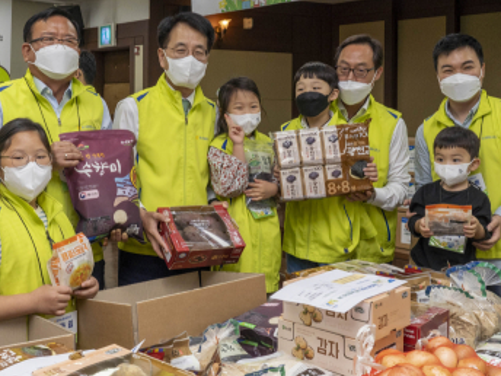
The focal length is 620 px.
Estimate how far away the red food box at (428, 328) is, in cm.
167.1
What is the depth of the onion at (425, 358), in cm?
132.1
